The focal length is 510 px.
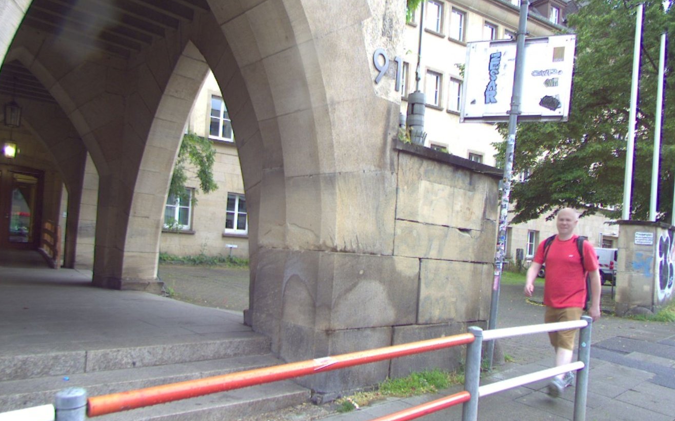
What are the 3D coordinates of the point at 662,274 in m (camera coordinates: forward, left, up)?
(10.65, -6.41, -1.24)

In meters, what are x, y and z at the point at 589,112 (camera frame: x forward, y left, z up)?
(20.73, -9.59, 3.56)

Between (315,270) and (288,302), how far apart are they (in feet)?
1.46

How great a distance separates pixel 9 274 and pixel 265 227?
606 centimetres

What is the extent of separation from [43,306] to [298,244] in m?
2.87

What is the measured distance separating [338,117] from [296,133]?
1.28ft

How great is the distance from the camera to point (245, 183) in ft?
17.4

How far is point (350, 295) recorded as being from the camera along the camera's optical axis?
167 inches

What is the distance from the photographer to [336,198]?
4.16m

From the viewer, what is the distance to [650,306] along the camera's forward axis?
10.4 metres

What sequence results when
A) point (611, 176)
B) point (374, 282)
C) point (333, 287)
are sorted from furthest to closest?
point (611, 176) → point (374, 282) → point (333, 287)

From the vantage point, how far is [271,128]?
4776 mm

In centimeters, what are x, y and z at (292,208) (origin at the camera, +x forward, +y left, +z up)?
(442, 40, 1)

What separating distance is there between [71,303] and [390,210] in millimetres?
3582

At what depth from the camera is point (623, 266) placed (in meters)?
10.8

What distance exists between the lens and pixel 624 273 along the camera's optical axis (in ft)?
35.4

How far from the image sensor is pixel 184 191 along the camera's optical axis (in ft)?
26.5

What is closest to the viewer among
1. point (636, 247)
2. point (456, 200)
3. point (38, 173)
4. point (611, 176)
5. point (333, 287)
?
point (333, 287)

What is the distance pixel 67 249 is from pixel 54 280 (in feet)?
12.6

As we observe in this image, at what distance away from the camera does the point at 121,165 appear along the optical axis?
7783 mm

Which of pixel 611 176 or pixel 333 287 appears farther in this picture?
pixel 611 176

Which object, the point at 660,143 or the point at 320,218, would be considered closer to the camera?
the point at 320,218

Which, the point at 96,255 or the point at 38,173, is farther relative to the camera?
the point at 38,173
